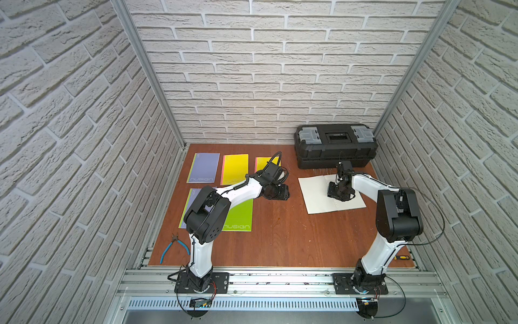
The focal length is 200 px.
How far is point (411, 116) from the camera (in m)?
0.912
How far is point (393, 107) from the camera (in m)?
1.021
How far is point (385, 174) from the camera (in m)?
1.104
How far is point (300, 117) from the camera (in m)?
1.119
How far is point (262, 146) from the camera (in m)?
1.231
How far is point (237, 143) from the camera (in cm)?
125.1
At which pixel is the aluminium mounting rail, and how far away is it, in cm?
(402, 283), 77.2 cm
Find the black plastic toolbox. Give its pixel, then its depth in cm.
(322, 145), 99.0 cm
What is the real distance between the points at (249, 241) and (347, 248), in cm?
42.5
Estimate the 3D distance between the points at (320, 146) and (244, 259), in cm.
63.6
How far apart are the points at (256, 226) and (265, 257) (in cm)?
14.1
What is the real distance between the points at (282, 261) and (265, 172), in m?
0.383
